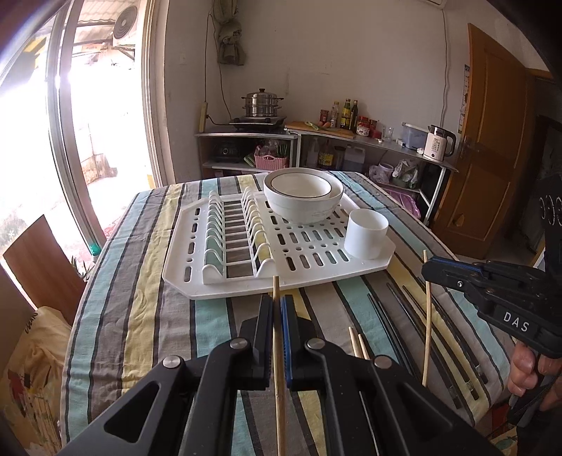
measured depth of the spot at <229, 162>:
1.5 metres.
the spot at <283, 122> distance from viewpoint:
1.5 metres.
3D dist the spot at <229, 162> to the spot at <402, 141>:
1.4 metres.
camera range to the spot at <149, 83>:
0.8 metres.
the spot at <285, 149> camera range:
1.4 metres.
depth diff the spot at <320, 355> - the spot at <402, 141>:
-1.2 metres.
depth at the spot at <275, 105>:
1.3 metres.
